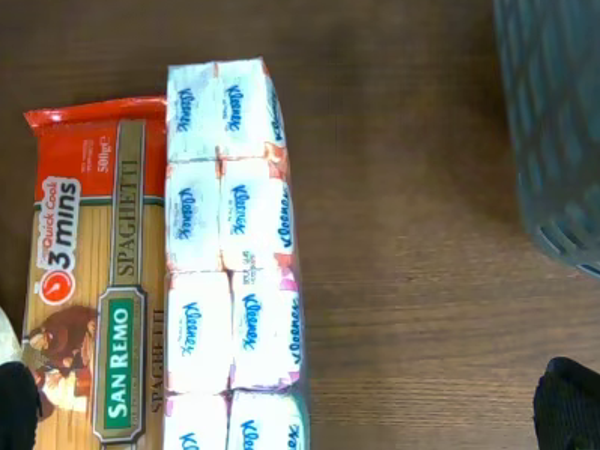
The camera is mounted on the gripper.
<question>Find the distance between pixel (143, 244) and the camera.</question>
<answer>28 centimeters</answer>
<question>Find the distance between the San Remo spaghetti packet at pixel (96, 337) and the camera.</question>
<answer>26 centimeters</answer>
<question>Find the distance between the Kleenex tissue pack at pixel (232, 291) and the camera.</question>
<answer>22 centimeters</answer>
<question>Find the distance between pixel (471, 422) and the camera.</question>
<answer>26 centimeters</answer>
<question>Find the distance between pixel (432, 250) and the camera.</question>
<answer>29 centimeters</answer>
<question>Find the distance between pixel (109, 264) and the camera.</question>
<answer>27 centimeters</answer>
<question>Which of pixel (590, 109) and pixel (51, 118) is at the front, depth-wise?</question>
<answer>Pixel (590, 109)</answer>
